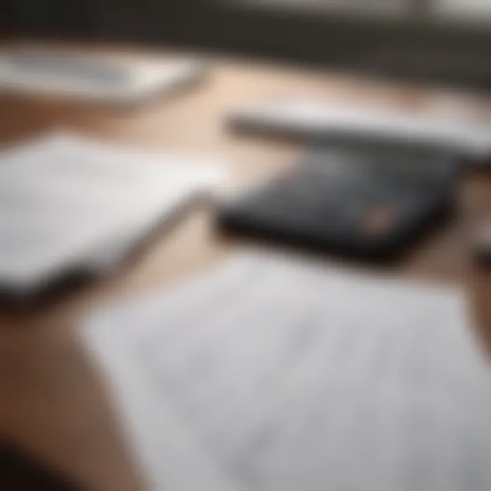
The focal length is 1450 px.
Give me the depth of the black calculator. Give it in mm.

961

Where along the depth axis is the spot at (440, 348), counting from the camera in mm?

802

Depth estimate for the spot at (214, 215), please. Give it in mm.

965

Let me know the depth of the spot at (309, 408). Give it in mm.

749

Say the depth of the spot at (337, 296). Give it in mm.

857

